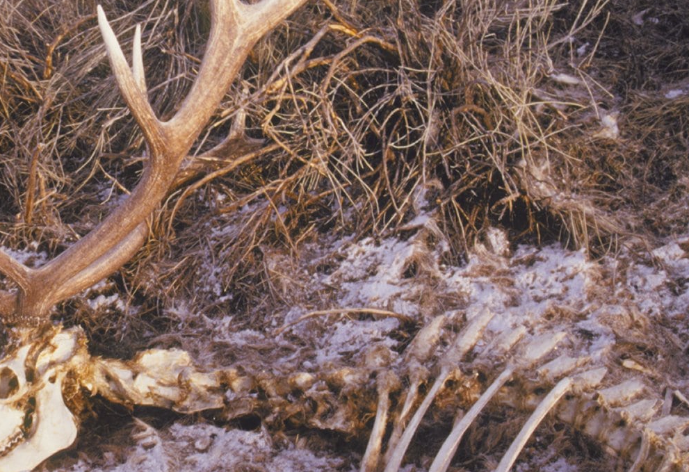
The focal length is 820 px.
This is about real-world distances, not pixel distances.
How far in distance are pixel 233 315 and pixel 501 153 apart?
1.34 m

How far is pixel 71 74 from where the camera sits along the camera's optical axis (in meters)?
4.03

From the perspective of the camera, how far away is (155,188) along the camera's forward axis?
2531mm

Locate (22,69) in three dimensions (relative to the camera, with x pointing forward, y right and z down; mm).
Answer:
(4101, -1678, -865)

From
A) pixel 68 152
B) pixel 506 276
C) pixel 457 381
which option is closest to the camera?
pixel 457 381

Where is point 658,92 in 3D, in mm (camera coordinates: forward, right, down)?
(3989, 1495, -690)

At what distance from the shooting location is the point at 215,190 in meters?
3.72

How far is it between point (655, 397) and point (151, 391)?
1.64 meters

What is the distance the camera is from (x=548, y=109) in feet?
12.6

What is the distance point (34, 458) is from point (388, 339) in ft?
4.30

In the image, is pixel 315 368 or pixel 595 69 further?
pixel 595 69

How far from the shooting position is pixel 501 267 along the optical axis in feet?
11.4

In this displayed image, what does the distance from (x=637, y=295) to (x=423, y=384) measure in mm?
1080

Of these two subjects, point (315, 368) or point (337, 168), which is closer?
point (315, 368)

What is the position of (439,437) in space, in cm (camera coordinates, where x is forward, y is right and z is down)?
(271, 30, 65)

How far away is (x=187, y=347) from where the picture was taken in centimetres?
317

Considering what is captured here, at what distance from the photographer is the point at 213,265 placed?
3.51 m

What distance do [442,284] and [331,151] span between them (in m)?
0.75

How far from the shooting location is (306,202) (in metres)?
3.66

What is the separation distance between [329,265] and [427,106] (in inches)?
32.6

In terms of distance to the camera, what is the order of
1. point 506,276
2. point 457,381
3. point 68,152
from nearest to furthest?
point 457,381 → point 506,276 → point 68,152

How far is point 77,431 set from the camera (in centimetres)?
277
